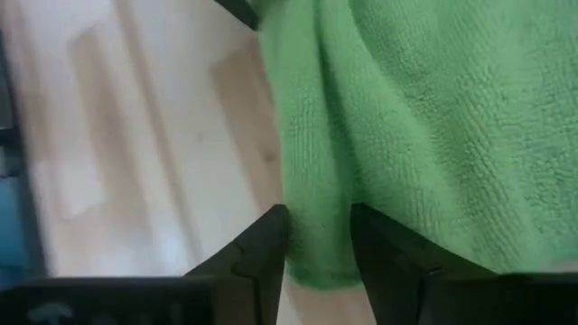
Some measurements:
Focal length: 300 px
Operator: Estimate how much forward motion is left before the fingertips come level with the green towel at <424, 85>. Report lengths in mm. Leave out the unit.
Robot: 14
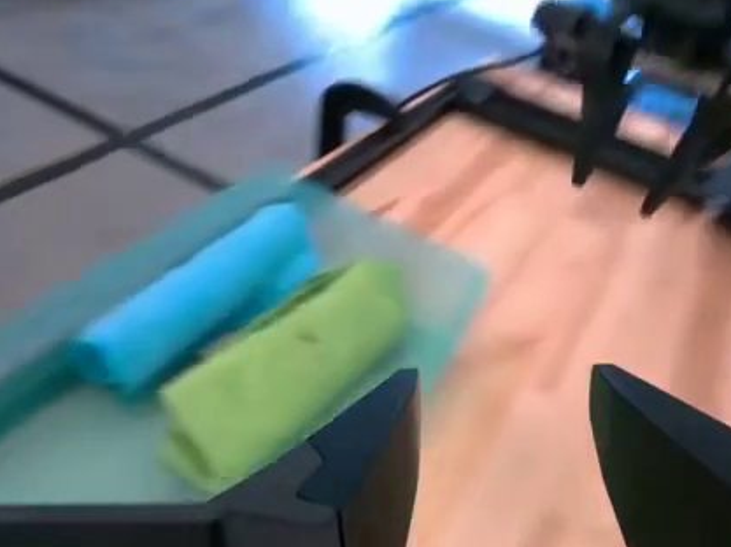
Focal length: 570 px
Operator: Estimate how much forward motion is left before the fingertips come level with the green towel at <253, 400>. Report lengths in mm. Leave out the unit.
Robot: 155
